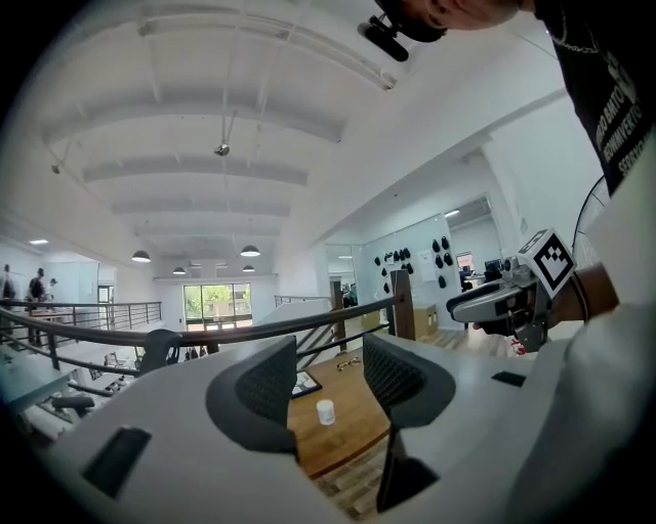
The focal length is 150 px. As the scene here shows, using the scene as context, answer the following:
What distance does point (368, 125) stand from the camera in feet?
5.464

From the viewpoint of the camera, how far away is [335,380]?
655 mm

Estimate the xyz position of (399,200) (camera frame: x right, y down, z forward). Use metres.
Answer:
(1.735, -1.528, 3.518)

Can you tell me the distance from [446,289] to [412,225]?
5.223 ft

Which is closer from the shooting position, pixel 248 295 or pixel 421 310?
pixel 421 310

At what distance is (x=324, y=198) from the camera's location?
9.030 ft

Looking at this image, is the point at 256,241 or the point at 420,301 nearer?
the point at 420,301

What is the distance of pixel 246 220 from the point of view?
4545 mm

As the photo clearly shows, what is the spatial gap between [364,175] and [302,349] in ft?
8.772

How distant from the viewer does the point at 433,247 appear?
2.891 metres

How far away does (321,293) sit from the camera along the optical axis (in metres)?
3.682

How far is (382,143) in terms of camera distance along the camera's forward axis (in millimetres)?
1517

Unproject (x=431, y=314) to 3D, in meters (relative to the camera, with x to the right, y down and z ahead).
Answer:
(2.033, 1.075, 2.690)

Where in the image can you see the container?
[324, 411]

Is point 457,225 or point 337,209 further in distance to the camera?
point 457,225

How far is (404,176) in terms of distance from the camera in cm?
134.0

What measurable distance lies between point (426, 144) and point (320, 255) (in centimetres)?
318.1

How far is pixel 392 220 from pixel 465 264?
4.174 meters
